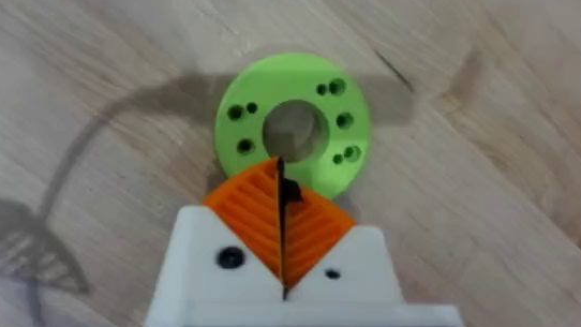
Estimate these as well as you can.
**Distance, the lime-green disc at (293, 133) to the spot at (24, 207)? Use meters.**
about 0.156 meters

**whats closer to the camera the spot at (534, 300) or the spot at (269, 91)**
the spot at (269, 91)

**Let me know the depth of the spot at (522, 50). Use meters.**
about 0.255 meters

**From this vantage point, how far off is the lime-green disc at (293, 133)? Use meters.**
about 0.232 meters

